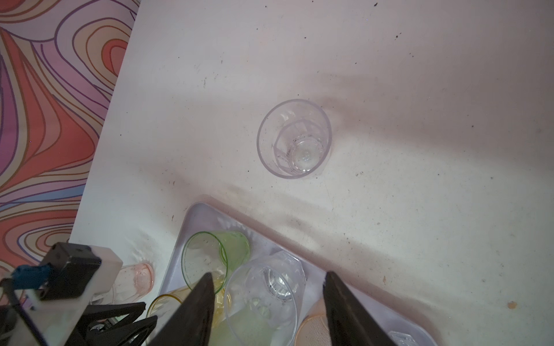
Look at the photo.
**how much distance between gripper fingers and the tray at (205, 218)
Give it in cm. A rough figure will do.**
approx. 28 centimetres

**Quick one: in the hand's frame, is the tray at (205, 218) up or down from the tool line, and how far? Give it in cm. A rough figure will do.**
14 centimetres down

